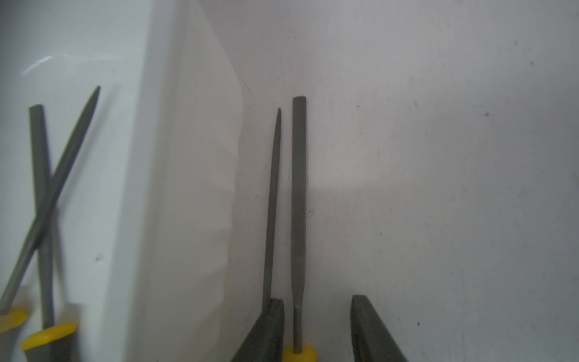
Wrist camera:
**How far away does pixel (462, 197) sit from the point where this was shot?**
approx. 0.099 m

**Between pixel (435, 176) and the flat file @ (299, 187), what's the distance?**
approx. 0.068 m

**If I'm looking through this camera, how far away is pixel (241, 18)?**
approx. 0.120 m

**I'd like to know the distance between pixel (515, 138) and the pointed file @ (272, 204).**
approx. 0.125 m

